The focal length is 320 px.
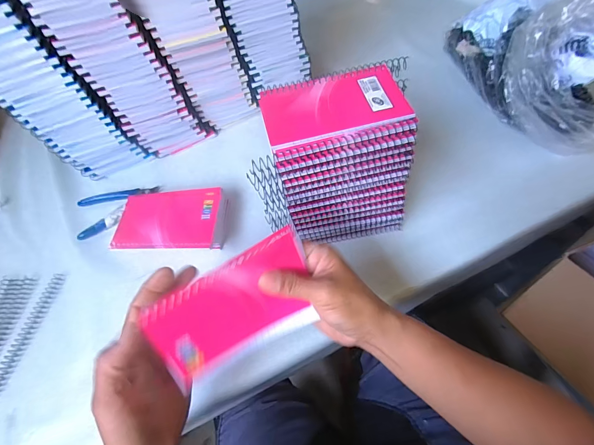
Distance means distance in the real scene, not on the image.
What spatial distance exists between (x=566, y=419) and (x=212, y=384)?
311 millimetres

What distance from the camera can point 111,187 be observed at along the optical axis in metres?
0.499

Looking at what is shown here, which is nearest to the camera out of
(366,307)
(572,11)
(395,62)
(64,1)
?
(366,307)

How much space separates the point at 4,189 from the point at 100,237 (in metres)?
0.216

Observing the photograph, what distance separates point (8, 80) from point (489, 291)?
3.206 feet

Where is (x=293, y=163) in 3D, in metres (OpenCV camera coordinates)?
(-0.003, -0.054, 0.290)

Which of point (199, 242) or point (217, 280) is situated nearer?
point (217, 280)

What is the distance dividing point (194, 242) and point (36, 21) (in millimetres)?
282

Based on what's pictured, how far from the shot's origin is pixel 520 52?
1.335 ft

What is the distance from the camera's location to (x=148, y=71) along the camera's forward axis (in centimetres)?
41.2

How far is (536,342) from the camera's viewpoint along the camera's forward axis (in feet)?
1.473

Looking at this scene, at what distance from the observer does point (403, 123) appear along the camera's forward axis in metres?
0.282

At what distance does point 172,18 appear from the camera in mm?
388

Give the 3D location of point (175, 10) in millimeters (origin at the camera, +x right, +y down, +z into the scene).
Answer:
(-145, -254, 384)

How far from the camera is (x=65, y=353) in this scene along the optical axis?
0.367 metres

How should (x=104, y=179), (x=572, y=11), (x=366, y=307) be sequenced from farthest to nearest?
(x=104, y=179)
(x=572, y=11)
(x=366, y=307)

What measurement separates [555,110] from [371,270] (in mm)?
305

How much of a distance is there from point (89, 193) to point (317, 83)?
39.6cm

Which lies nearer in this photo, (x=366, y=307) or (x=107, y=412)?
(x=107, y=412)

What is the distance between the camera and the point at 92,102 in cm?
42.0

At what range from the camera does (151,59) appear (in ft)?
1.319

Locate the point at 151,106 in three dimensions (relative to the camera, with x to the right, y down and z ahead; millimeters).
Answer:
(-203, -163, 450)
